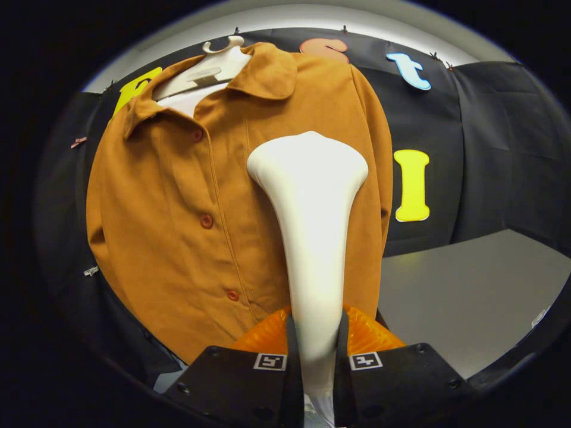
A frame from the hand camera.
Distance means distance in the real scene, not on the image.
Operator: Give me the direct distance from pixel column 376, row 211 to pixel column 326, row 343. Tell me briefly.
Robot: Looks like 147 mm.
Operator: Give me the direct distance from pixel column 178, row 167 to pixel column 287, row 121. Tell me briefly.
Robot: Looks like 123 mm.
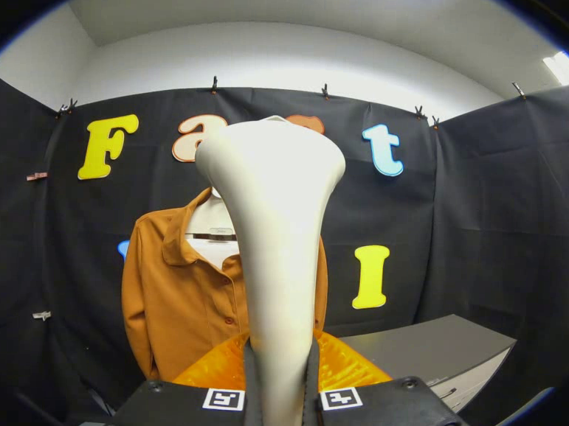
Operator: Give me the direct distance from pixel column 191, row 113 to pixel column 183, row 76. Tell me briefly.
Robot: Looks like 252 mm.
Operator: Give me the direct distance from pixel column 295, row 380 to pixel column 253, row 281. Tell me briefly.
Robot: Looks like 65 mm.
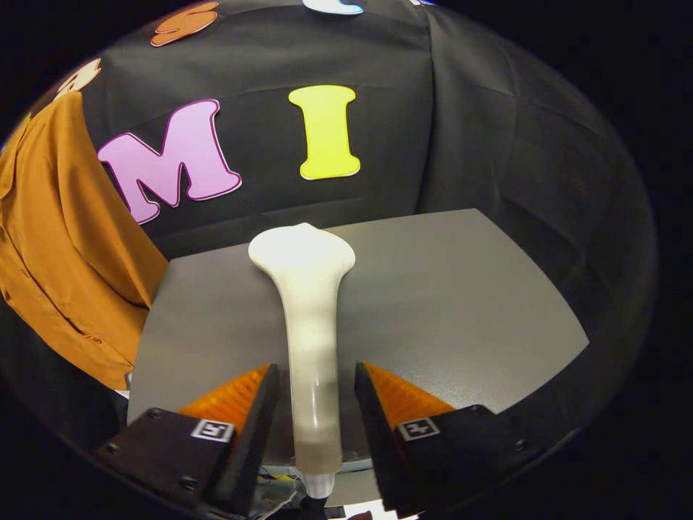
Operator: Give me the direct distance from pixel column 325, row 360 to pixel column 246, row 339. Tell me briefly.
Robot: Looks like 88 mm.
Operator: Give me the direct distance from pixel column 354, row 128 to pixel column 489, row 310. Tell me briefly.
Robot: Looks like 568 mm.
